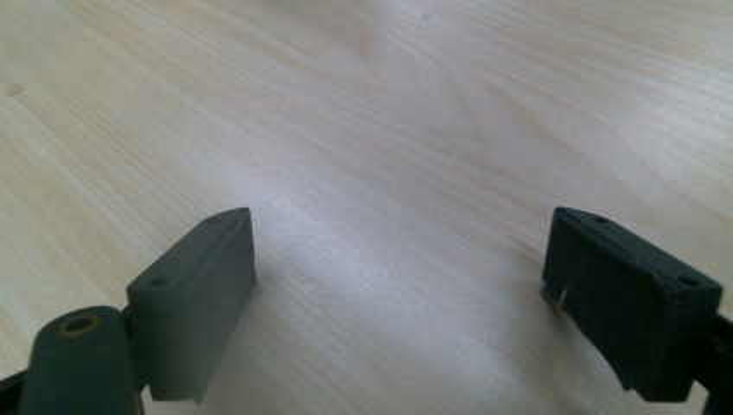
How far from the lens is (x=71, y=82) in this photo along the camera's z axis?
140 millimetres

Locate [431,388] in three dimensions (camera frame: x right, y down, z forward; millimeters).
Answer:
(16, 44, 90)

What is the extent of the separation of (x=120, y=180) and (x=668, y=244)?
167 millimetres

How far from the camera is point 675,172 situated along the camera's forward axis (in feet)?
0.393

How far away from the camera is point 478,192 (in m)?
0.116

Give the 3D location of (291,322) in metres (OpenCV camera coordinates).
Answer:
(-0.019, 0.030, 0.098)

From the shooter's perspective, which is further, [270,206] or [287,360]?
[270,206]

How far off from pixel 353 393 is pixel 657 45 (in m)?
0.172

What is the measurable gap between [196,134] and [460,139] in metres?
0.090

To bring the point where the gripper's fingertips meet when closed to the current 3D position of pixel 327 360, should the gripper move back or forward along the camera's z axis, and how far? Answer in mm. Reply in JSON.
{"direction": "back", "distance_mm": 19}

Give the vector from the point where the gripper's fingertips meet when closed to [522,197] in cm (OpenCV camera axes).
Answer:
(3.9, -0.9, 0.3)

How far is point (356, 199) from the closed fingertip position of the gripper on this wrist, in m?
0.015

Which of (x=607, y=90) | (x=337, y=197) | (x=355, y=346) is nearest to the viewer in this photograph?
(x=355, y=346)

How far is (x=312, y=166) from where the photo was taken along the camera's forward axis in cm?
12.1

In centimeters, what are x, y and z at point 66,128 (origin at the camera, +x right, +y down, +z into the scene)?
(-10.4, -2.7, 12.9)

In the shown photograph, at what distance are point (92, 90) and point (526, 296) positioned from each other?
6.45 inches

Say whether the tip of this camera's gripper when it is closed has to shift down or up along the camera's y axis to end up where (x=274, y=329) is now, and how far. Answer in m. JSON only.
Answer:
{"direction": "down", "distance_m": 0.025}

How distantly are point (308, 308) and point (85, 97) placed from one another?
116mm

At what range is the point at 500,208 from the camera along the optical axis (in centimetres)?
11.4

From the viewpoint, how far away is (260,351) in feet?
0.309

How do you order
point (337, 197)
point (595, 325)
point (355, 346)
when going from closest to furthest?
point (595, 325) < point (355, 346) < point (337, 197)

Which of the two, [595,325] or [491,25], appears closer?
[595,325]

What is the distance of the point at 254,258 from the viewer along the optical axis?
4.10 inches

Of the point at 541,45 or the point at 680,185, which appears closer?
the point at 680,185

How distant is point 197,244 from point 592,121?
0.131m

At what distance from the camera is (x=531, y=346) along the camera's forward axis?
0.095 meters

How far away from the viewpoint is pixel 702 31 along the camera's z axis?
0.152 m
